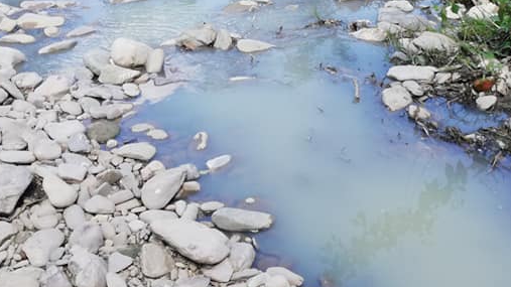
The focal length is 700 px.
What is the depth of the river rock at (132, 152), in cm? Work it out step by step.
Edges: (114, 149), (155, 155)
Physical size ≈ 20.5 cm
Apparent size = √((155 - 114)² + (155 - 149)²) = 41 px
Distance = focal length · physical size / apparent size = 700 · 20.5 / 41 = 350.0 cm
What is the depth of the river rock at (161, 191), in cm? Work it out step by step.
Edges: (144, 206), (182, 168)
Physical size ≈ 24.3 cm
Apparent size = √((182 - 144)² + (206 - 168)²) = 54 px
Distance = focal length · physical size / apparent size = 700 · 24.3 / 54 = 315.0 cm
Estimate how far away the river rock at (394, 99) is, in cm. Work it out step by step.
Edges: (381, 98), (412, 98)
Physical size ≈ 18.1 cm
Apparent size = 412 - 381 = 31 px
Distance = focal length · physical size / apparent size = 700 · 18.1 / 31 = 408.7 cm
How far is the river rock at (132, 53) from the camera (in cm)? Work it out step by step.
Edges: (109, 50), (151, 50)
Physical size ≈ 25.3 cm
Apparent size = 151 - 109 = 42 px
Distance = focal length · physical size / apparent size = 700 · 25.3 / 42 = 421.7 cm
